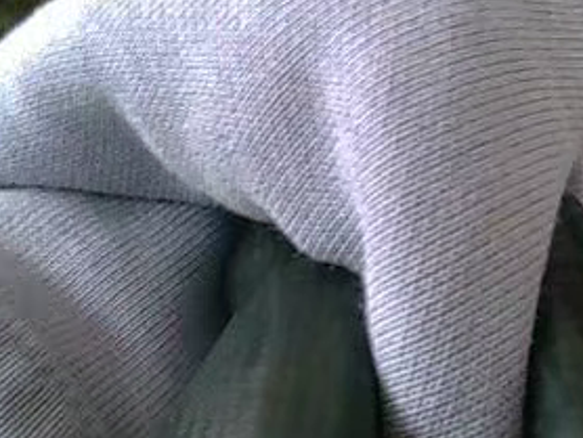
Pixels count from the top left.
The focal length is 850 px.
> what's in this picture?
it's a close-up of pale greyish-lilac ribbed fabric hanging in folds, with some dark greenish-grey shapes below it.
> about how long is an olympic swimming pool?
50 metres
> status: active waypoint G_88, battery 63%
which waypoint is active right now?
G_88
> Check: the lilac garment at (372, 164) nearer than 11 cm to camera?
Yes.
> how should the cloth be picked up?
pinch a raised fold gently and lift slowly so it doesn't snag or stretch.
